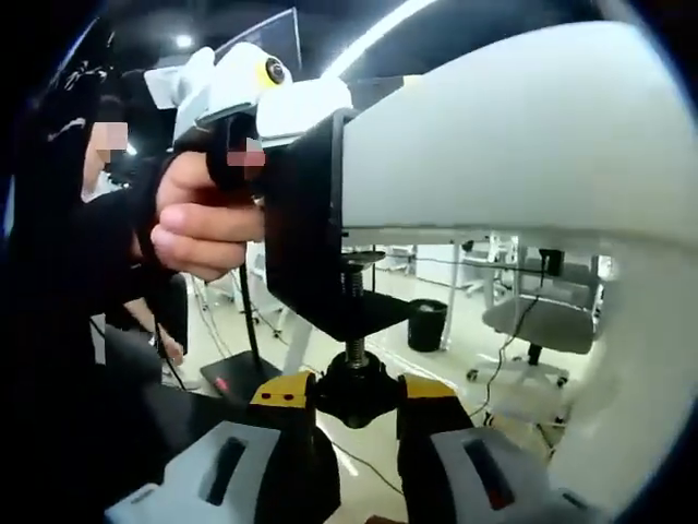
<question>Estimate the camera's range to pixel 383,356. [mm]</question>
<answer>1278 millimetres</answer>
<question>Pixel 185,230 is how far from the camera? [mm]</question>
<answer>91 millimetres</answer>
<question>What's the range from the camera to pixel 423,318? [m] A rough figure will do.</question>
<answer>1.32 metres</answer>
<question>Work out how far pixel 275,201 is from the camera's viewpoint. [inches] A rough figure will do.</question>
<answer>3 inches</answer>
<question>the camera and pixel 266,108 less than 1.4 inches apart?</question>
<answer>Nope</answer>
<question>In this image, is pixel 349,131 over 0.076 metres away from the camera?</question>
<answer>Nope</answer>
